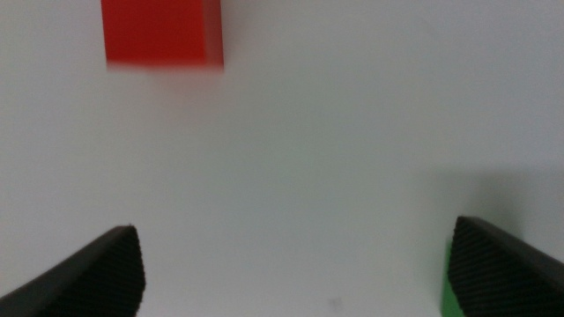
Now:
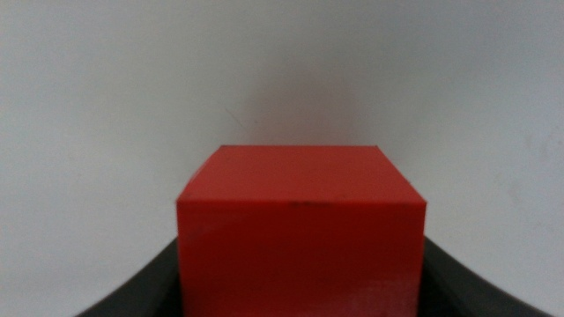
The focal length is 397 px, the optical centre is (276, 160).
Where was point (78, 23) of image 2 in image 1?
out of view
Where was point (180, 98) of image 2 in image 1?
out of view
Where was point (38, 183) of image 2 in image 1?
out of view
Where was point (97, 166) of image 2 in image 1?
out of view
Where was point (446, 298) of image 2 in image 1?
on the gripper
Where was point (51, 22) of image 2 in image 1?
out of view
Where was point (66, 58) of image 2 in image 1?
out of view
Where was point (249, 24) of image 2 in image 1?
out of view
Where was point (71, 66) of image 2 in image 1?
out of view
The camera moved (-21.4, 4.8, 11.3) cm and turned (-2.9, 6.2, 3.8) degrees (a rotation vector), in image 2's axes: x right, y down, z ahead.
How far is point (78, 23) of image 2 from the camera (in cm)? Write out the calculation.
Match in image 1: out of view, so can't triangulate
Depth ≈ 12.3 cm
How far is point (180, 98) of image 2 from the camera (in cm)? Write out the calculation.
Match in image 1: out of view, so can't triangulate
Depth ≈ 13.0 cm
